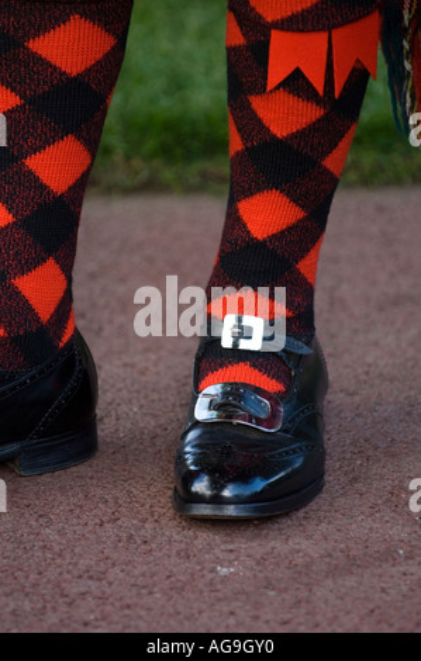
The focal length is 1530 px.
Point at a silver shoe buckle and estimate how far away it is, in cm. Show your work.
Location: (240, 407)
Opposite edges: (197, 400), (282, 412)
Size in the image = √((282 - 197)² + (412 - 400)²) = 86 px
Actual size ≈ 6.5 cm
Distance from the camera = focal length × actual size / size in the image = 1530 × 6.5 / 86 = 115.6 cm
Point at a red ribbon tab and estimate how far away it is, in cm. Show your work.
Location: (317, 52)
Opposite edges: (269, 65), (378, 41)
Size in the image = √((378 - 269)² + (65 - 41)²) = 112 px
Actual size ≈ 7.9 cm
Distance from the camera = focal length × actual size / size in the image = 1530 × 7.9 / 112 = 107.9 cm
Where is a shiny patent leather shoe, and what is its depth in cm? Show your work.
Location: (254, 443)
Opposite edges: (190, 516), (324, 360)
Size in the image = √((324 - 190)² + (516 - 360)²) = 206 px
Actual size ≈ 15.4 cm
Distance from the camera = focal length × actual size / size in the image = 1530 × 15.4 / 206 = 114.4 cm
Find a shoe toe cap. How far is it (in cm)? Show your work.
Location: (244, 464)
Opposite edges: (176, 466), (323, 463)
Size in the image = √((323 - 176)² + (466 - 463)²) = 147 px
Actual size ≈ 10.8 cm
Distance from the camera = focal length × actual size / size in the image = 1530 × 10.8 / 147 = 112.4 cm
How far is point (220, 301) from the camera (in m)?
1.216
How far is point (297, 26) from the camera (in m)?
1.077
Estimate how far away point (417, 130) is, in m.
1.191
